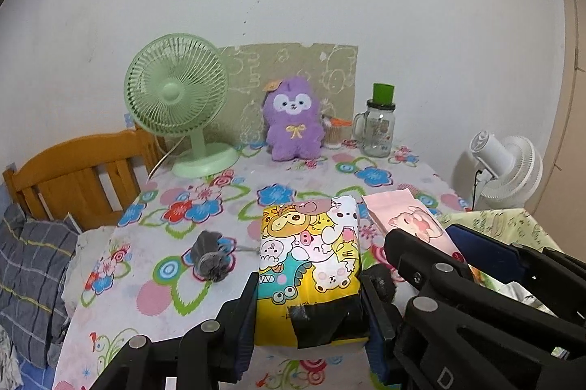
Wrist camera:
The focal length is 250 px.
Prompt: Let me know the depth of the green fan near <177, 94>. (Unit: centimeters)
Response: About 37 cm

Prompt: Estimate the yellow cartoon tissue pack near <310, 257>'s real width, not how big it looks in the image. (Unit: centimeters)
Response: About 4 cm

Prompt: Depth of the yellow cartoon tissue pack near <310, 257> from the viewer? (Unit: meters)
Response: About 0.11 m

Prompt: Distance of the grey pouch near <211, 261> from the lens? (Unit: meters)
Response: About 0.29 m

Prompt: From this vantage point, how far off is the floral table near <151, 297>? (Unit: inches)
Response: About 11 in

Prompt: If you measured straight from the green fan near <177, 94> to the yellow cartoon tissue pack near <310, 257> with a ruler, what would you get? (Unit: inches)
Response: About 17 in

